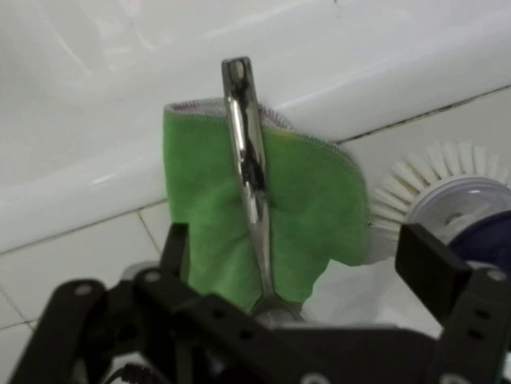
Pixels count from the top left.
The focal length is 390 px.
[request] Actual length of the shiny metal utensil handle at <237, 67>, please.
a: 2.0 cm
b: 7.1 cm
c: 3.7 cm
d: 13.3 cm
[reply] d
[request] Report the depth value at the shiny metal utensil handle at <237, 67>.
a: 6.2 cm
b: 18.4 cm
c: 10.6 cm
[reply] b
[request] will need to grip the shiny metal utensil handle at <237, 67>, how wide is it
[reply] 1.4 cm
[request] Distance of the green cloth at <315, 179> relative to the shiny metal utensil handle at <237, 67>?
a: 7.1 cm
b: 3.7 cm
[reply] a
